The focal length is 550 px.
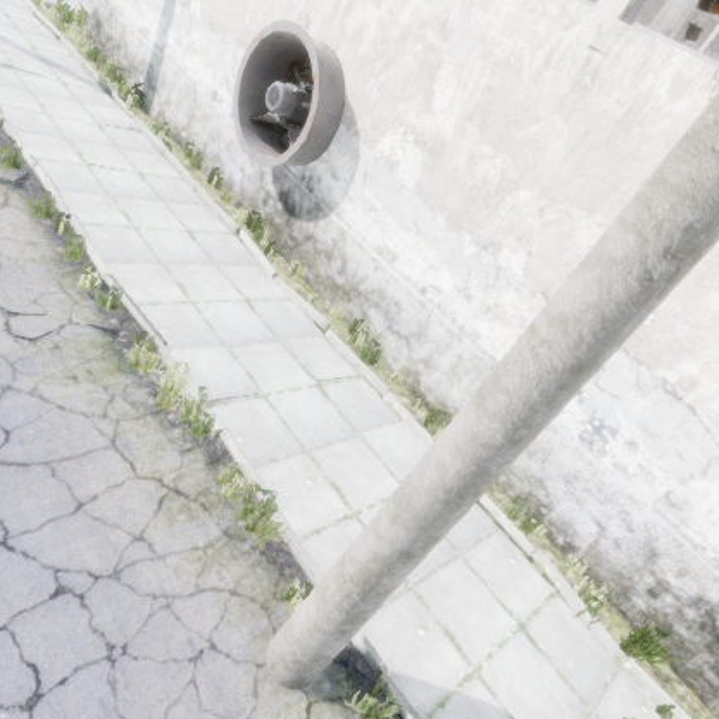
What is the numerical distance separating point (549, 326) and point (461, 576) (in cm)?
455

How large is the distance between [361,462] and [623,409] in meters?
3.29

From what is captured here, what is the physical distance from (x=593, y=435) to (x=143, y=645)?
5.72 m

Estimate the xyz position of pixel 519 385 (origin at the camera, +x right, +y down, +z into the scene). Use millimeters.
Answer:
(794, 139, 2813)

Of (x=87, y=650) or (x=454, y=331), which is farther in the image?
(x=454, y=331)

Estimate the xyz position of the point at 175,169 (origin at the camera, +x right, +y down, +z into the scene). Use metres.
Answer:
(-3.88, -3.93, 11.53)

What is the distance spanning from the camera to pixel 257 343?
26.4ft

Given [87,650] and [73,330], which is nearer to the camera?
[87,650]

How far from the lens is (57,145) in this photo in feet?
32.6

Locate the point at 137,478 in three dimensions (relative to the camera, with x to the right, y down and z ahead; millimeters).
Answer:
(-2219, 1193, 5302)

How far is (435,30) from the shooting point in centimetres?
813

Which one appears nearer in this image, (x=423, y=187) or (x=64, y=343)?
(x=64, y=343)

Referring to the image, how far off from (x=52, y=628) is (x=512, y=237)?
680 cm

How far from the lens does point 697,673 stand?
6.65 metres

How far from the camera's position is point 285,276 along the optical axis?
10.1m

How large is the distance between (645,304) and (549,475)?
18.3 ft

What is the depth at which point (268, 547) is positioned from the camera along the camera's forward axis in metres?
5.41

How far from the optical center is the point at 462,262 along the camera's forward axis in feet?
26.8

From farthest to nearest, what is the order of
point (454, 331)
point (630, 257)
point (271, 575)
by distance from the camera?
point (454, 331) → point (271, 575) → point (630, 257)

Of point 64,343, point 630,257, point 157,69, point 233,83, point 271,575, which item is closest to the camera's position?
point 630,257

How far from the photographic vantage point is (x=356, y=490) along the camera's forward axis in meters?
6.65

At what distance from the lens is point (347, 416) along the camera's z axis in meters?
7.73

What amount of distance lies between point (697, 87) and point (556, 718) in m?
6.68
